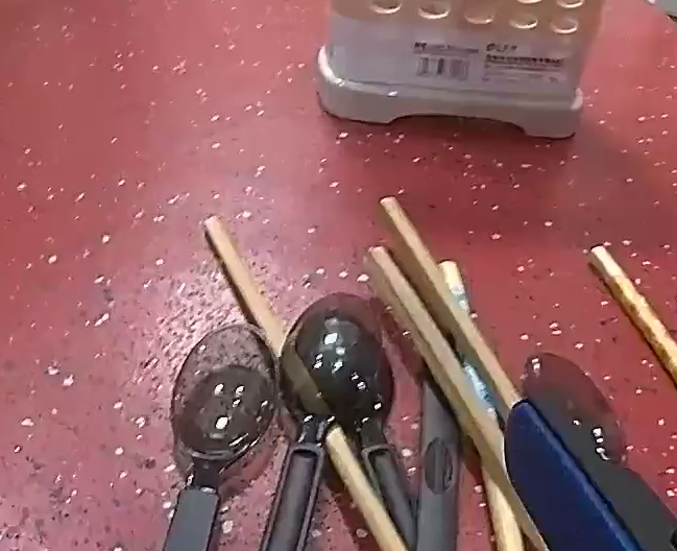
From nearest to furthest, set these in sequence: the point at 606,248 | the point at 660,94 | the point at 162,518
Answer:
the point at 162,518 → the point at 606,248 → the point at 660,94

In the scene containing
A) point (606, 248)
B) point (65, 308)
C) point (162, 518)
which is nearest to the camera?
point (162, 518)

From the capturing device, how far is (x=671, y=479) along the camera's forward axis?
0.191m

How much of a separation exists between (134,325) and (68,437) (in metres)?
0.052

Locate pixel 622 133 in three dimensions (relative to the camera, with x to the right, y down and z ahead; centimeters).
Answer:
(17.8, -8.2, 36.4)

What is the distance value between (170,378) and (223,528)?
57 millimetres

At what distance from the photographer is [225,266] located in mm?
244

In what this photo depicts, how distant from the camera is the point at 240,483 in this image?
18.1 cm

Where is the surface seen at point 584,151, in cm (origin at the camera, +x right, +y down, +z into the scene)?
(14.1, -6.6, 34.1)

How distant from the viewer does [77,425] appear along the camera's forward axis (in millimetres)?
188

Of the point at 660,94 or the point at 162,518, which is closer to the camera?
the point at 162,518

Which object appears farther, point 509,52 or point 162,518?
point 509,52

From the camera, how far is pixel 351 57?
324 millimetres

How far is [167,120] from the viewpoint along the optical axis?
1.075 feet

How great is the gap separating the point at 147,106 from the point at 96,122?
0.101ft

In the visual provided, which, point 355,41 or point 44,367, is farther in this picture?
point 355,41

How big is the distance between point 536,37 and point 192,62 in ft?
0.695

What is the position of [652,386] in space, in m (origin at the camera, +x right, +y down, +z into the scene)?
(0.119, 0.043, 0.220)

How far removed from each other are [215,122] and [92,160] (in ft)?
0.228

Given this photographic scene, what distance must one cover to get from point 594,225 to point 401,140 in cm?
10.9

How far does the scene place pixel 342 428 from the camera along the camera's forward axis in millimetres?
193

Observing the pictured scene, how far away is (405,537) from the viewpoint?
167mm

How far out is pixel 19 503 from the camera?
164mm
